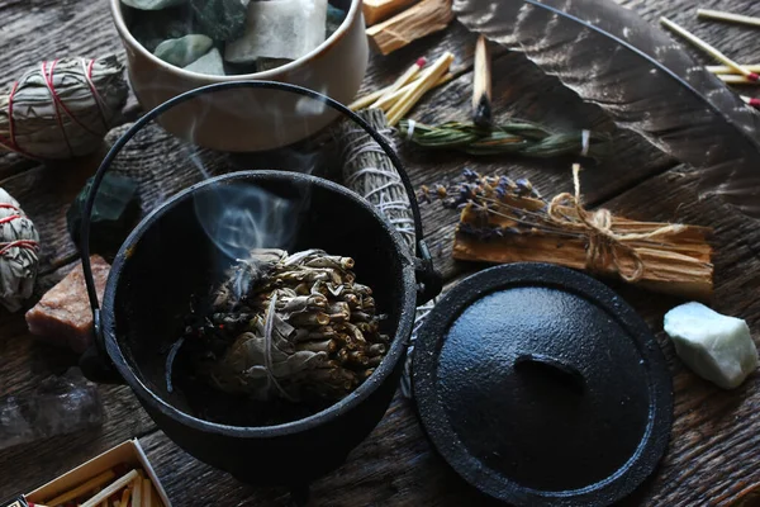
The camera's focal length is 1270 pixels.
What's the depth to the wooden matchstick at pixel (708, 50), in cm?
52.5 cm
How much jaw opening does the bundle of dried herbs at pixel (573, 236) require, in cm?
3.6 cm
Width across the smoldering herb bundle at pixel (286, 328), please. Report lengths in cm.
6.6 cm
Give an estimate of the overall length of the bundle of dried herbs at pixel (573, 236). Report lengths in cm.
11.2 cm
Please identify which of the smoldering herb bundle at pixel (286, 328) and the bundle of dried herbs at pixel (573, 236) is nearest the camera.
the smoldering herb bundle
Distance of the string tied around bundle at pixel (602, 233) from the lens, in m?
0.472 m
